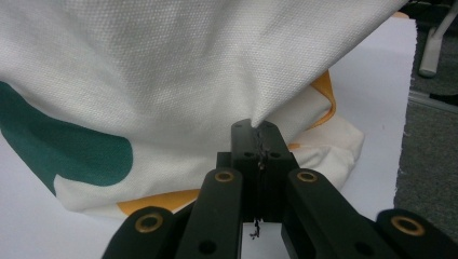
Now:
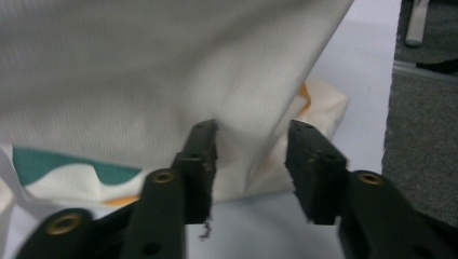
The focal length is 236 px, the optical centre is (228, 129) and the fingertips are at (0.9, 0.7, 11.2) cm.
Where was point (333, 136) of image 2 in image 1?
[347, 178]
